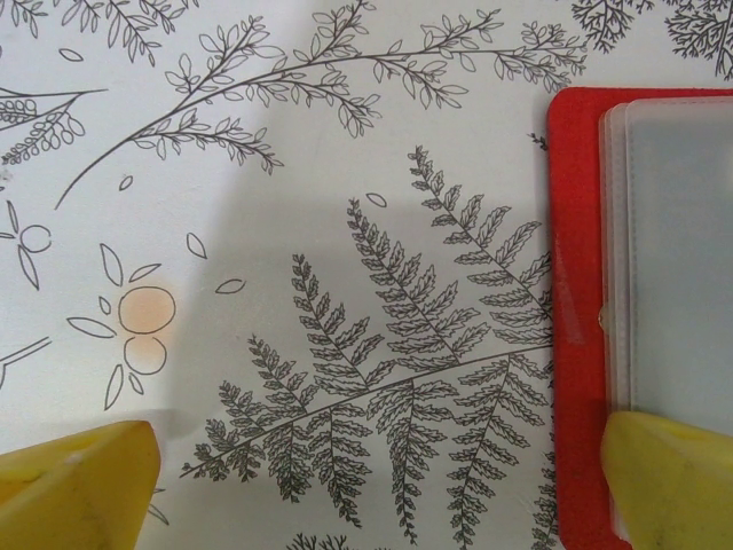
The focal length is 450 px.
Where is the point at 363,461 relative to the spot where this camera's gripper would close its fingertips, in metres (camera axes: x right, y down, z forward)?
(-0.003, 0.007, 0.006)

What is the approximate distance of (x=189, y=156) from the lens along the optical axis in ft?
0.34

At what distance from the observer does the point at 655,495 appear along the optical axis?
0.08 metres

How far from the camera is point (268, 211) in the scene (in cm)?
10.3

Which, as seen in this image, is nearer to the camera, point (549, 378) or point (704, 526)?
point (704, 526)

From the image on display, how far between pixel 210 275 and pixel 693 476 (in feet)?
0.32

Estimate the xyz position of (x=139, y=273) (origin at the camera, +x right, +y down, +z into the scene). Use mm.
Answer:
(-53, -1, 101)

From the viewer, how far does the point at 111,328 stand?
0.328ft

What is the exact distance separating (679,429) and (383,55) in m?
0.10

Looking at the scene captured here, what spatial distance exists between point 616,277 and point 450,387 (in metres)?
0.05

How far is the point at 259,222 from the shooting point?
10.3 cm

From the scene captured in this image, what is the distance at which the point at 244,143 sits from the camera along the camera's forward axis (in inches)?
4.11

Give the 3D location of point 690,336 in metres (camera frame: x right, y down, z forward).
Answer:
(0.075, 0.014, 0.103)

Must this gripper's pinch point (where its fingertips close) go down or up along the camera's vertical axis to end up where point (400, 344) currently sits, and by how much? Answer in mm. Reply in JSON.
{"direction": "up", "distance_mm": 19}

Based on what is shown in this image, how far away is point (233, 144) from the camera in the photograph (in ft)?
0.34

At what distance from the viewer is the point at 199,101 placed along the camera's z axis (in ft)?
0.34

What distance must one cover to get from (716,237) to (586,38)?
0.06 metres

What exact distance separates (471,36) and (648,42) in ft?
0.15

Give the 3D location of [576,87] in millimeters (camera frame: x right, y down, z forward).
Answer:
(49, -45, 105)

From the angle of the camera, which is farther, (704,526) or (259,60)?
(259,60)

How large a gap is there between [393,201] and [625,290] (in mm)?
57

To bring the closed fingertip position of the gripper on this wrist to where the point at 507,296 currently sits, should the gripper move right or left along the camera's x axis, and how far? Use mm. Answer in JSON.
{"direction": "right", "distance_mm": 30}

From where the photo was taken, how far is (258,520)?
98 millimetres

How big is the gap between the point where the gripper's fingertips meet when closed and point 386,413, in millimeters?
8

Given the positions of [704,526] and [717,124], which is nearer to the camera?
[704,526]
